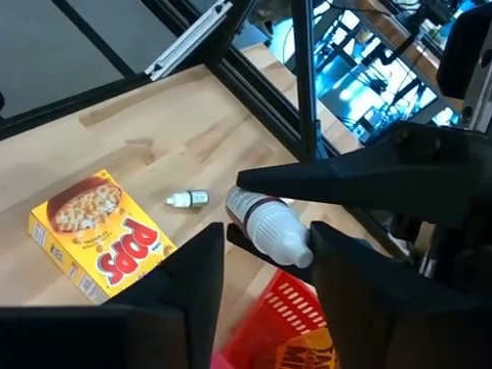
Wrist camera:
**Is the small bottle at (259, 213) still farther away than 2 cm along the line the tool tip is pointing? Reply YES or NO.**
NO

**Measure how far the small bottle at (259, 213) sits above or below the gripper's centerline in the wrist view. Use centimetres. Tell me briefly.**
Around 0.4 cm up, I think.

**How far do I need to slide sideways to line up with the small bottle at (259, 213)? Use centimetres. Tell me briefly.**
Probably 0.4 cm to the left.

